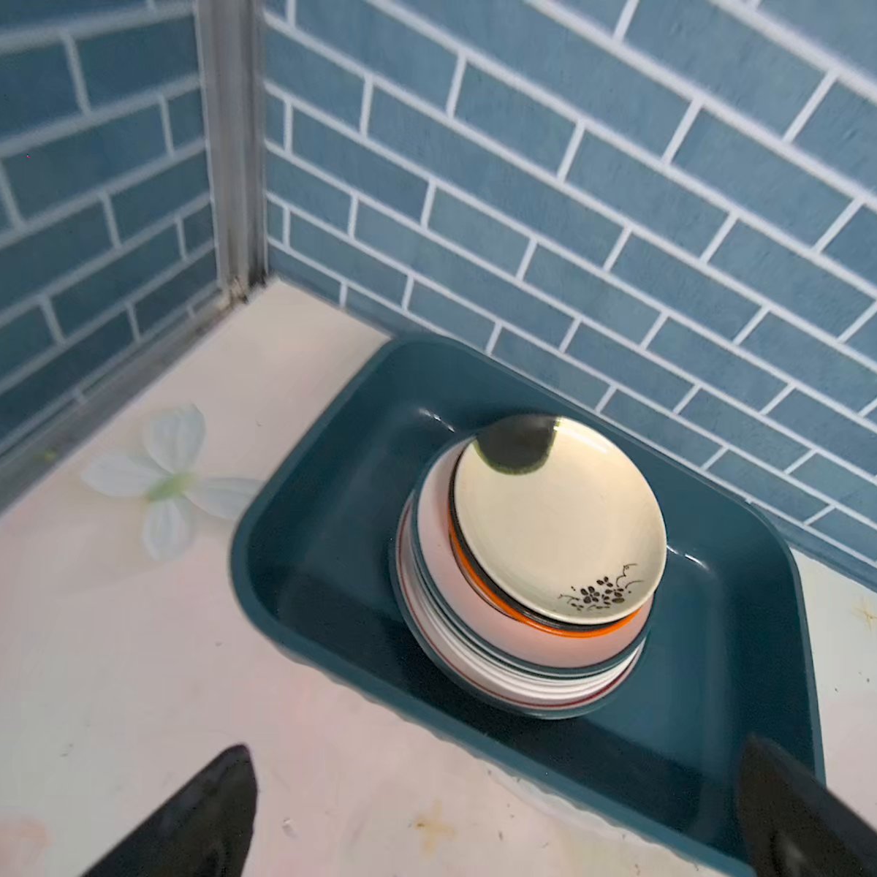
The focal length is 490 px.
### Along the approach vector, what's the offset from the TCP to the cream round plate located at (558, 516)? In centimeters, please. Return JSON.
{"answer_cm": 24.6}

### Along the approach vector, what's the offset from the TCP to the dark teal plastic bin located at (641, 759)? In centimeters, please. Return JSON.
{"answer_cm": 15.1}

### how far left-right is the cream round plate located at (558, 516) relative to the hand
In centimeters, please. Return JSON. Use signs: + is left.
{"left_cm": -5.1}

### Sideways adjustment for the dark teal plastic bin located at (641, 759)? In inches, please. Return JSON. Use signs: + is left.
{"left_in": -4.0}

